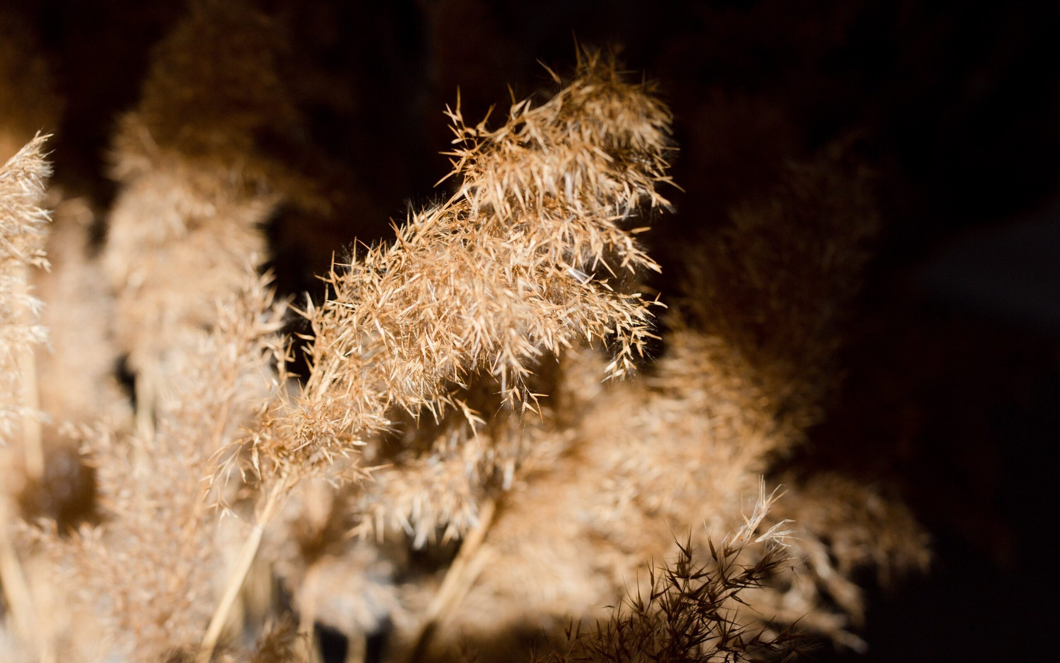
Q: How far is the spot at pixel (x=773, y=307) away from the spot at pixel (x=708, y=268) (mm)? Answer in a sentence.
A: The spot at pixel (x=773, y=307) and the spot at pixel (x=708, y=268) sit about 45 millimeters from each other.
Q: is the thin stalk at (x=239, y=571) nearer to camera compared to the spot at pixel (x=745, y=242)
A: yep
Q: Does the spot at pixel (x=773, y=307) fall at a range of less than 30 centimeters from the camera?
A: nope
